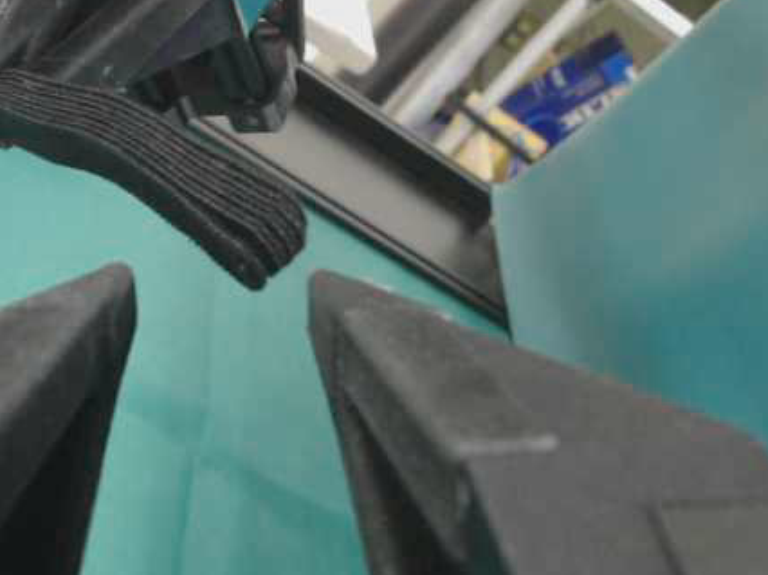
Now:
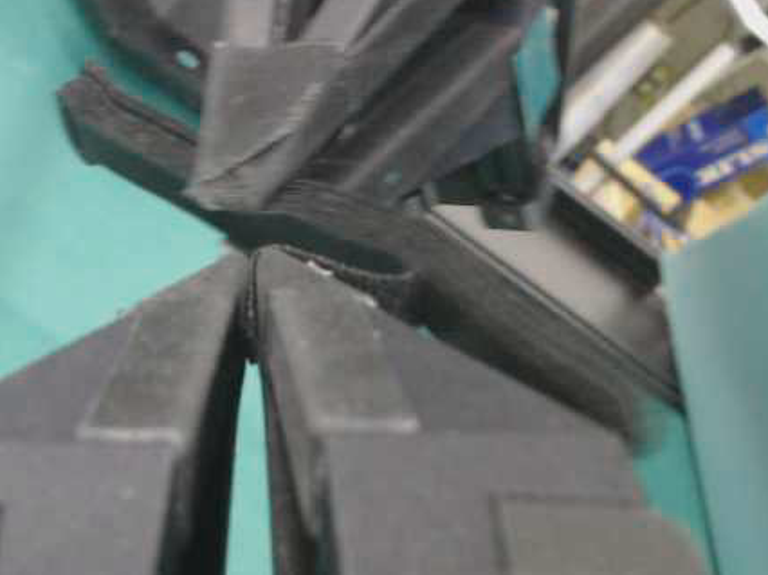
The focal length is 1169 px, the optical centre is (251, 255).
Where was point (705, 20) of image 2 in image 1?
out of view
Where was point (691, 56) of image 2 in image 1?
[549, 6]
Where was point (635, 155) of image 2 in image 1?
[501, 104]
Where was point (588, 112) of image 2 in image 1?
[458, 66]
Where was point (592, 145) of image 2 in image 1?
[461, 98]
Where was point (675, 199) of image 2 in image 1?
[541, 144]
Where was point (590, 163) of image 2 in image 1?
[460, 115]
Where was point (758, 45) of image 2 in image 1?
out of view
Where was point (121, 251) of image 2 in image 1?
out of view
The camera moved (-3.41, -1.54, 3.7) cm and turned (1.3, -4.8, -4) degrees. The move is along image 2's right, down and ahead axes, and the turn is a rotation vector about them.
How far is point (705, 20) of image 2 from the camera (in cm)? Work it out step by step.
Match in image 1: out of view, so can't triangulate
Estimated depth ≈ 293.0 cm
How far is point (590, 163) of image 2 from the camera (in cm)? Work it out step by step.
Match in image 1: (460, 115)
Lens distortion: small
Without the rotation = (460, 115) rotated by (-1.3, 4.8, 4) degrees = (571, 158)
Shift in x = 571 − 590 = -19 px
Pixels from centre = 571 − 251 = 320 px
Depth = (focal length × move right − pixels from centre × move ahead) ÷ shift = (1169 × (-3.41) − 320 × 3.7) ÷ (-19) = (-3986.29 − 1184) ÷ (-19) = -5170.29 ÷ (-19) = 272.1 cm
